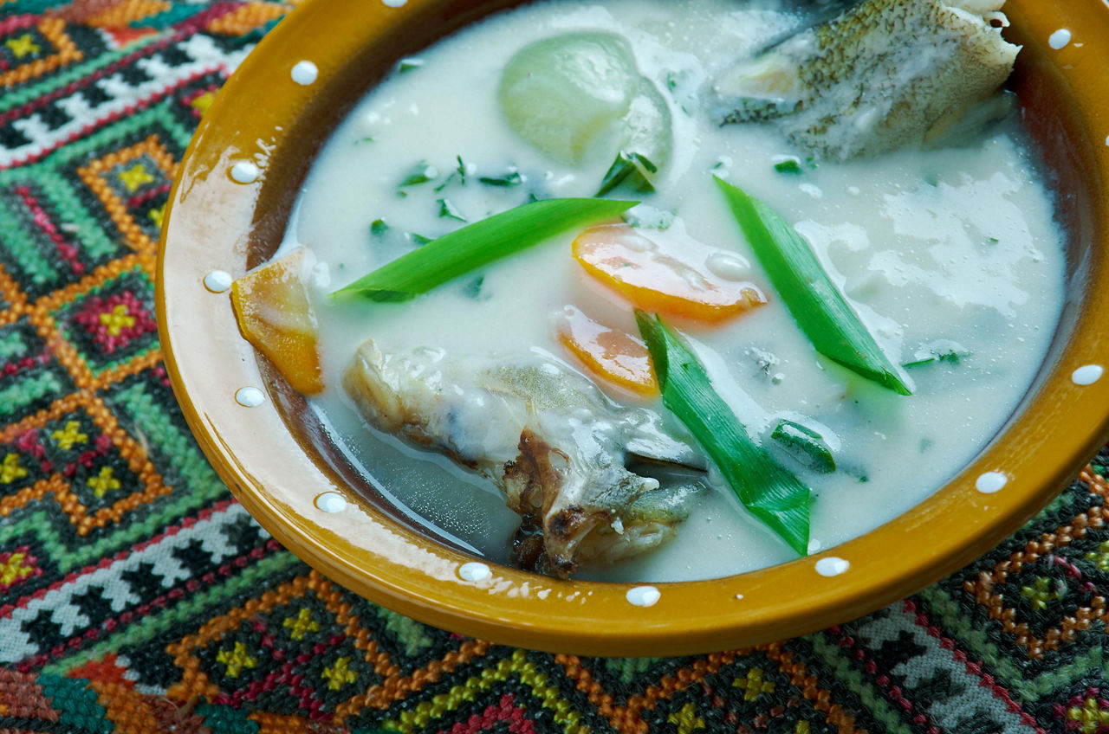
Grasp planning: width of the cooked fish chunk at (534,449)?
Answer:
3.3 centimetres
Could you tell me how far apart the cooked fish chunk at (534,449) and the scallion slice at (478,245) really are?
Answer:
4.9 centimetres
how long is the thing, the scallion slice at (478,245)
Answer:
6.1 centimetres
Check the length of the sliced carrot at (664,273).
Answer:
3.7 centimetres
